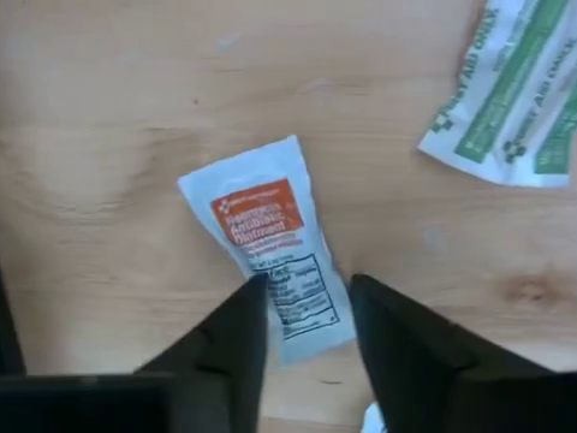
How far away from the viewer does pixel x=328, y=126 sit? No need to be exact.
9 cm
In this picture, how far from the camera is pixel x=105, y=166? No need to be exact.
10 cm
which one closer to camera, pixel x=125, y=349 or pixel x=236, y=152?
Pixel x=236, y=152
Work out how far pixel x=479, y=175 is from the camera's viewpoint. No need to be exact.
9 cm
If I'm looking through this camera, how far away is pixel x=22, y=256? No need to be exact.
11 cm
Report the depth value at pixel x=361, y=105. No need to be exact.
9 cm
